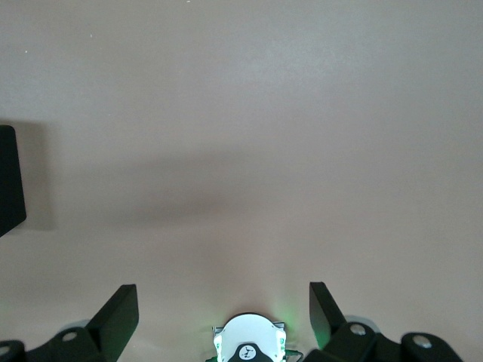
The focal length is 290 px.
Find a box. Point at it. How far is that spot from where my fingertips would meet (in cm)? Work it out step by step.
Where the fingertips would meet: at (224, 288), depth ≈ 16.4 cm
Box: at (8, 181), depth ≈ 61.4 cm
Forward = object depth - fingertip depth = 61.4 - 16.4 = 45.0 cm
Right of the fingertips ≈ -48.8 cm
Down from the fingertips ≈ -6.1 cm
Total distance = sqrt(forward^2 + right^2 + down^2) = sqrt(45.0^2 + (-48.8)^2 + (-6.1)^2) = 66.7 cm
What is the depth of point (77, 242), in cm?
70.4
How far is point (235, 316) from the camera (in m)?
0.754
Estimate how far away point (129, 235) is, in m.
0.697
